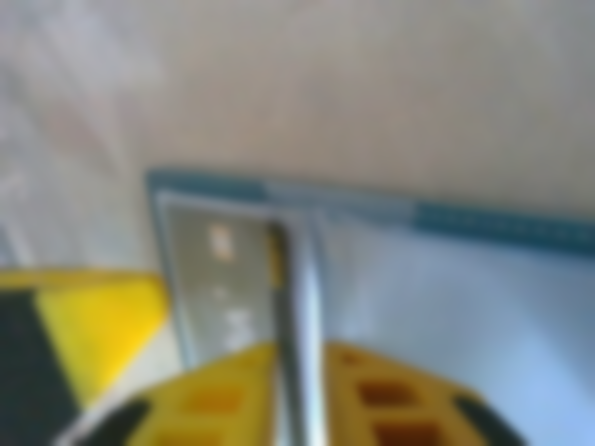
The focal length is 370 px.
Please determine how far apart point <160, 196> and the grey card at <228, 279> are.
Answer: The distance is about 42 mm.
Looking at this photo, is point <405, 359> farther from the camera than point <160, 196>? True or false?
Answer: false
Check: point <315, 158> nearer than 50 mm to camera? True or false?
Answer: false
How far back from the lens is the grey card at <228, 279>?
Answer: That's 129 mm.
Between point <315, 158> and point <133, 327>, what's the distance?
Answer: I get 79 mm.
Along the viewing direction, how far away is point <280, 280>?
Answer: About 112 mm from the camera.
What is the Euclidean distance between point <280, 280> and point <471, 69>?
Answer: Estimated: 74 mm.
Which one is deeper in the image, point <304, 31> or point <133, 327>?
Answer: Point <133, 327> is more distant.
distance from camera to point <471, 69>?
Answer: Point <471, 69> sits about 67 mm away.
